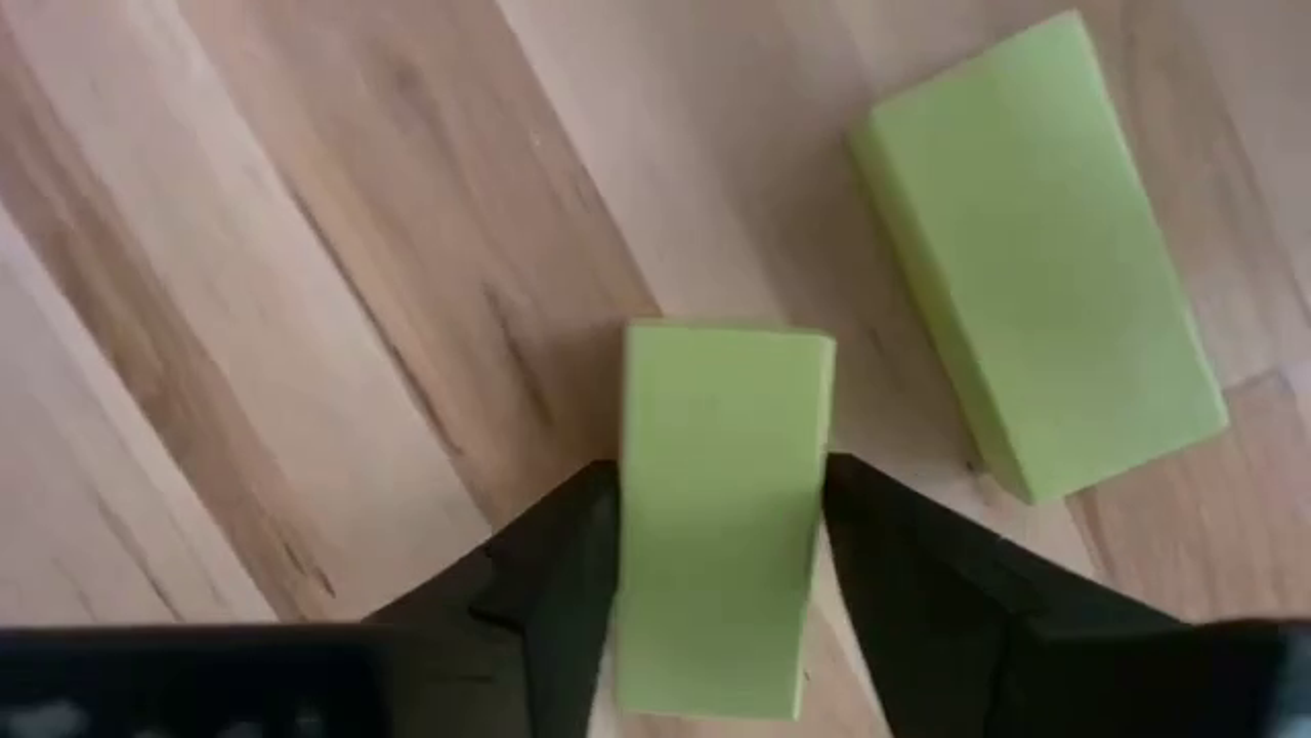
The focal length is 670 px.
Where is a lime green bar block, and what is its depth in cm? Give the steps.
Pixel: (994, 156)
Edges: (960, 67), (1125, 467)
Size in the image = √((1125 - 960)² + (467 - 67)²) = 433 px
Real size ≈ 6.2 cm
Depth = focal length × real size / size in the image = 670 × 6.2 / 433 = 9.6 cm
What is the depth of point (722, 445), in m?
0.09
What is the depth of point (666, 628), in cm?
9.5
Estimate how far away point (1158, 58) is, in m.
0.10
